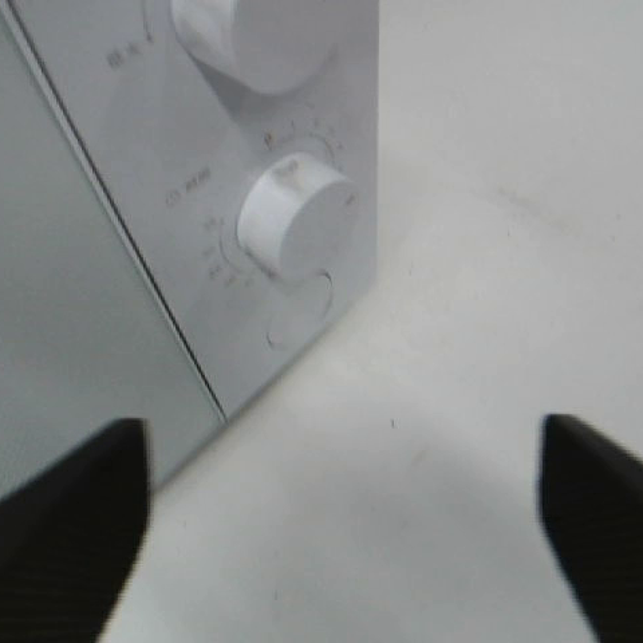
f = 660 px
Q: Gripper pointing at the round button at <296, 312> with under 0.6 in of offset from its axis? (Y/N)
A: N
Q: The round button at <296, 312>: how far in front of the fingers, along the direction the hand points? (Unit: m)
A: 0.147
